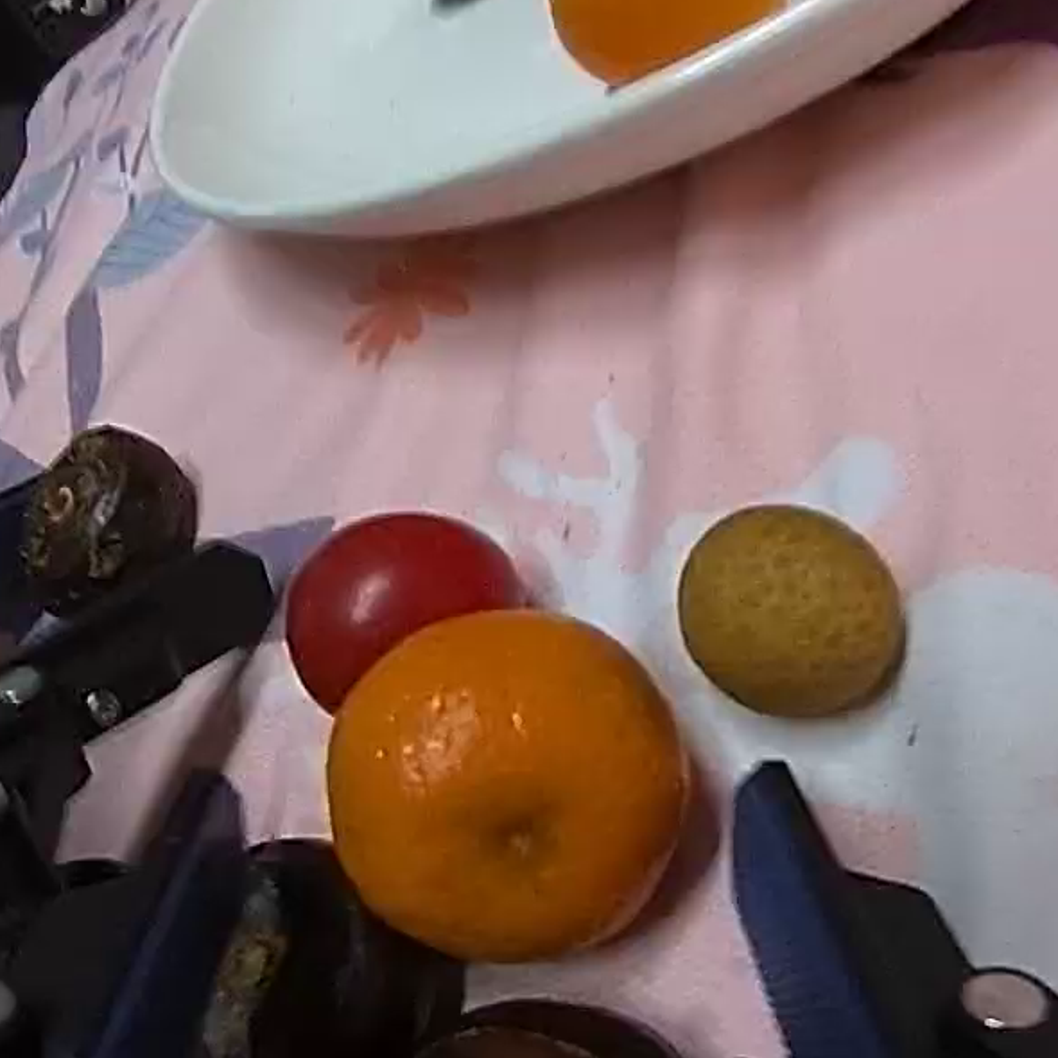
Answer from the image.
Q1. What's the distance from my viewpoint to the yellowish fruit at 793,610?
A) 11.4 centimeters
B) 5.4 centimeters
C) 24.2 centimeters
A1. A

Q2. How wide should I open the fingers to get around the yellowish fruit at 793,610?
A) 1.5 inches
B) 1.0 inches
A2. B

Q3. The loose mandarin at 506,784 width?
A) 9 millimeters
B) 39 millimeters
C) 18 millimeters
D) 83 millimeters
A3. B

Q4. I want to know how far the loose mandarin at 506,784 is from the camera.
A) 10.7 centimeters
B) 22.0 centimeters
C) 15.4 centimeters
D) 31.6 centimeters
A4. A

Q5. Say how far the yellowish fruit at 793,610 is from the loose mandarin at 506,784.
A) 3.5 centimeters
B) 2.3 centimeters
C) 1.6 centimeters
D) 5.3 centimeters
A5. A

